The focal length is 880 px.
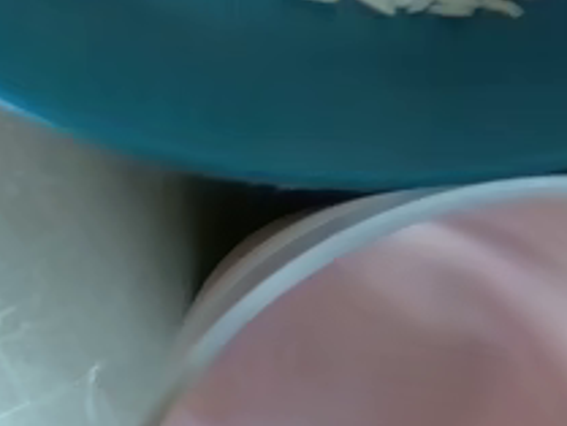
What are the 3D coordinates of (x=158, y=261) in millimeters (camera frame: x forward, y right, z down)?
(155, -22, 9)

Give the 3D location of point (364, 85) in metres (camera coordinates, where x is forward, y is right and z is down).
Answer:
(0.132, 0.011, -0.018)

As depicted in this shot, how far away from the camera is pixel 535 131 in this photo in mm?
114

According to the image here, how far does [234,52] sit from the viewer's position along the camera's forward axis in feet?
0.447

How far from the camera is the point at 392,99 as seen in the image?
0.421ft

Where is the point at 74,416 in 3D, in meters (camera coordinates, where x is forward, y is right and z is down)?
(0.155, -0.038, 0.037)

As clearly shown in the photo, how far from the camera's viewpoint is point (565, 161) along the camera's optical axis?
107 millimetres

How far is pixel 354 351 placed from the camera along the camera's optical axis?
14.6 centimetres

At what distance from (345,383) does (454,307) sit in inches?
0.85

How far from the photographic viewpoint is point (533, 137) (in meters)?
0.113

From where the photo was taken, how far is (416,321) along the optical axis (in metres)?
0.144

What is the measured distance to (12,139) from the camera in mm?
149

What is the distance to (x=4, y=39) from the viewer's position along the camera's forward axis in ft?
0.362
